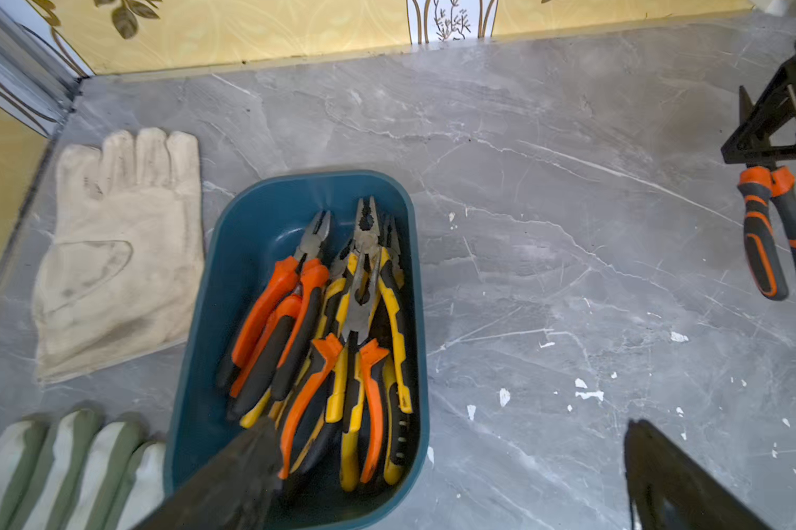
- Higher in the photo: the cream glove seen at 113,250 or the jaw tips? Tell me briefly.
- In the photo, the cream glove seen at 113,250 appears higher than the jaw tips.
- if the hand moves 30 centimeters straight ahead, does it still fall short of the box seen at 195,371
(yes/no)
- no
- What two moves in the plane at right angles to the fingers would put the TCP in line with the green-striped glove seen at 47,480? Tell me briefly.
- 29.5 centimeters left and 17.9 centimeters down.
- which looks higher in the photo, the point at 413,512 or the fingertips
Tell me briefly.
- In the photo, the fingertips appear higher than the point at 413,512.
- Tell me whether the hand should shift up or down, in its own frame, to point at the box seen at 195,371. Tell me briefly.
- The gripper should go down.
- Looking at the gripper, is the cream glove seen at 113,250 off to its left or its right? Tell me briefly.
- Confirmed: left.
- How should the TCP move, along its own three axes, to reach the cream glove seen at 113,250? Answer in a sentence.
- The gripper should go 32.0 centimeters left, 7.5 centimeters down and 23.5 centimeters forward.
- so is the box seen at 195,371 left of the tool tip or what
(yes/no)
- yes
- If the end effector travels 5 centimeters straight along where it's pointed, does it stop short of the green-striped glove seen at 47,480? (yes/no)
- yes
